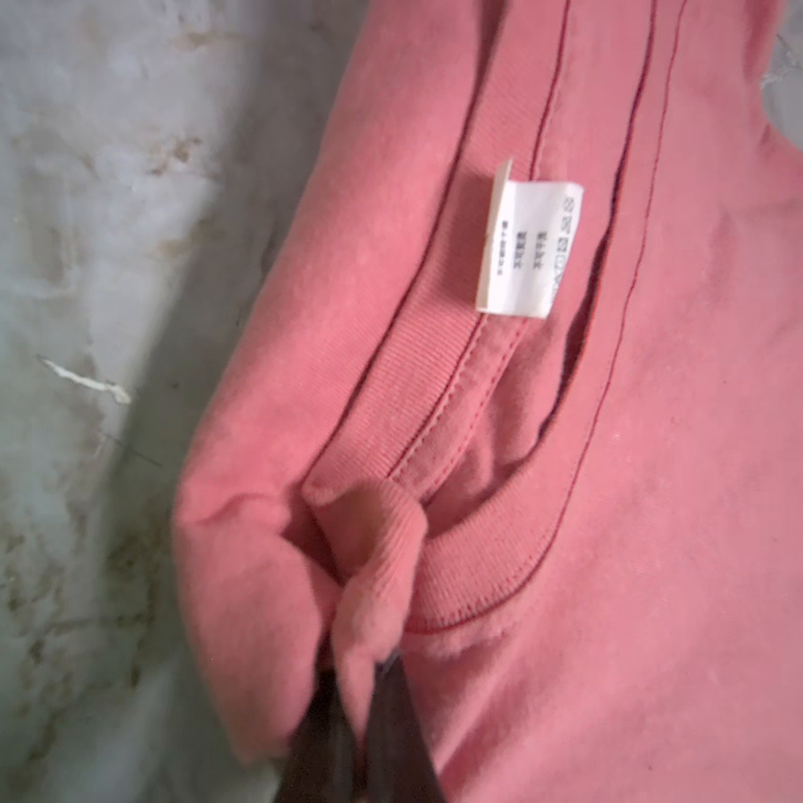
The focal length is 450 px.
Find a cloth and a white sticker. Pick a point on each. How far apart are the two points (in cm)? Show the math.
Cloth: at (532, 503), depth ~ 10.3 cm
White sticker: at (532, 221), depth ~ 9.8 cm
Difference in the image plane ~ 5.9 cm
Depth difference = 10.3 - 9.8 = 0.5 cm
Distance = sqrt(difference in the image plane**2 + depth difference**2) = sqrt(5.9**2 + 0.5**2) = 5.9 cm
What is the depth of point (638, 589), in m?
0.12
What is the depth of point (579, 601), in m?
0.11
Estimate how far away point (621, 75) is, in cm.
12.6
